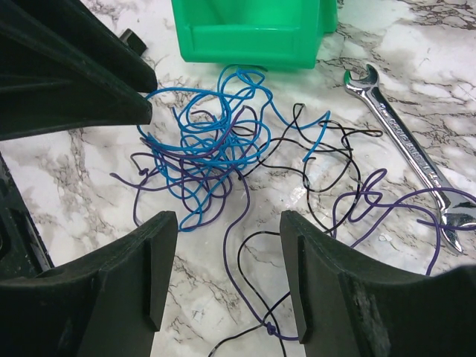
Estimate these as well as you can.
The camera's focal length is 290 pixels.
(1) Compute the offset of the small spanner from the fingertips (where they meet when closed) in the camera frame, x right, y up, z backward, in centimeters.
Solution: (13.5, 0.2, -2.3)
